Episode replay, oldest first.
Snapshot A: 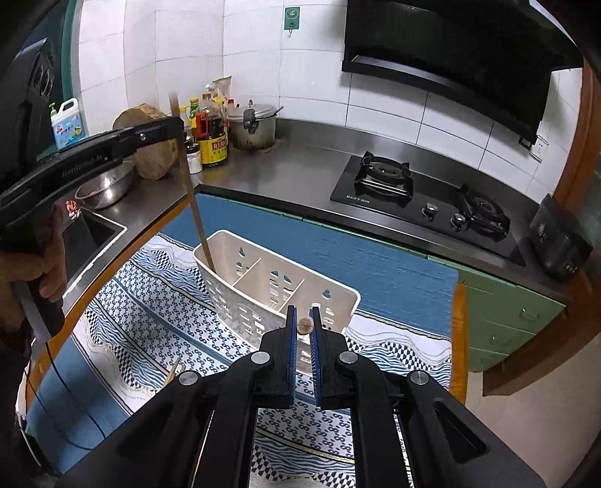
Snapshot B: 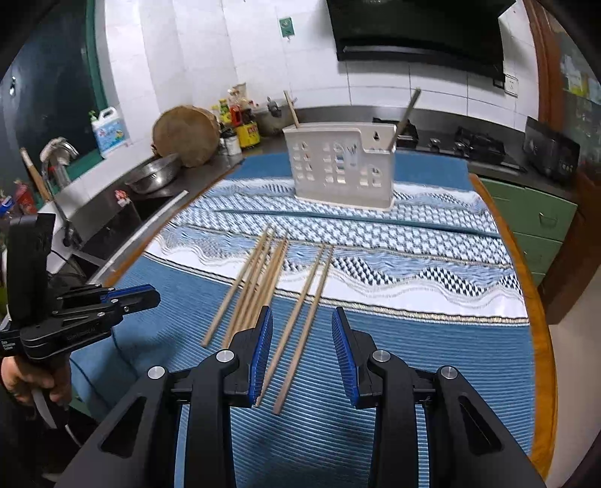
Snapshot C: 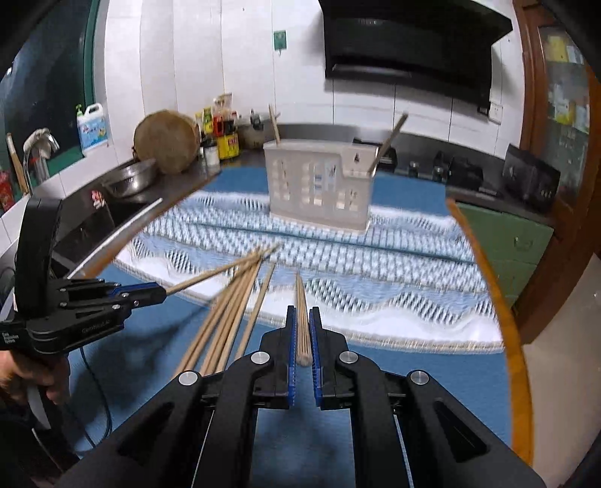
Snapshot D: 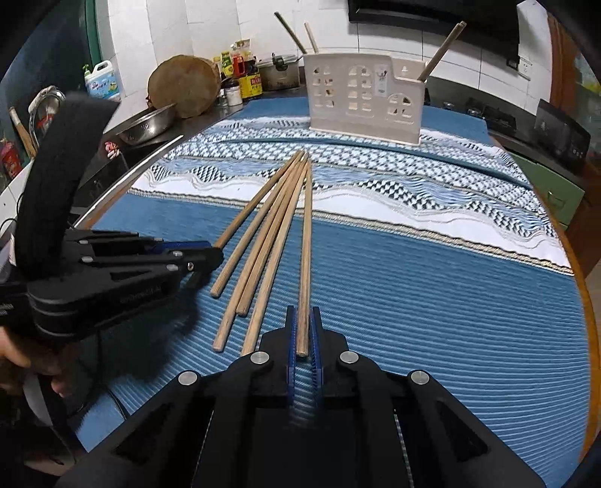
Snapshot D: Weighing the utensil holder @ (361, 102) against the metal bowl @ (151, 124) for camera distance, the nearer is the utensil holder.
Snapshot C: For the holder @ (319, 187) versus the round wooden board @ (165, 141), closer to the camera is the holder.
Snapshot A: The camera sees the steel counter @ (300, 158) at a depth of 891 millimetres.
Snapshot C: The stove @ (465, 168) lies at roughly 797 millimetres from the camera.
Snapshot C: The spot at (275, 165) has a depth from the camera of 384 millimetres.
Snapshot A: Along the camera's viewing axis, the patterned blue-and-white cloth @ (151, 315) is 342 millimetres out.
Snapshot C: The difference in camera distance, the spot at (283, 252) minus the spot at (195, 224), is -78 millimetres.
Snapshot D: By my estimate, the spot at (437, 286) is 147 millimetres from the camera.
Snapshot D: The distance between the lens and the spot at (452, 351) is 115 millimetres.
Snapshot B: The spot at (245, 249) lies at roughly 367 millimetres from the camera.
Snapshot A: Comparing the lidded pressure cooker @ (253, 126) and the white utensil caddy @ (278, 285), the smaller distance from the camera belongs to the white utensil caddy.
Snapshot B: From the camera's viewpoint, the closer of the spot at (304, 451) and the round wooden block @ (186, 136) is the spot at (304, 451).
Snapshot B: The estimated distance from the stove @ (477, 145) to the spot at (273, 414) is 1146 millimetres.
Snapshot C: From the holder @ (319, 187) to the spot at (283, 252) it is 123 millimetres.
